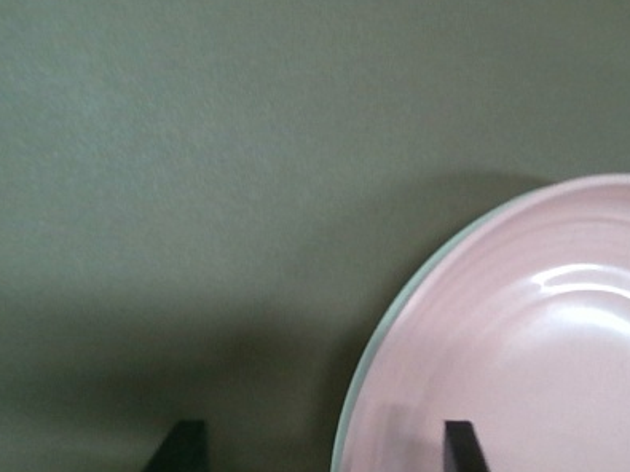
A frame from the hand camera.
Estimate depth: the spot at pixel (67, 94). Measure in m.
0.189 m
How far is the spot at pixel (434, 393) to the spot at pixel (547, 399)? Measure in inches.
1.8 in
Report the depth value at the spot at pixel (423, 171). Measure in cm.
21.2 cm
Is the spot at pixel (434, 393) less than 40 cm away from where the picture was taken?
Yes
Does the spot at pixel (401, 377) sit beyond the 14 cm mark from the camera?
Yes
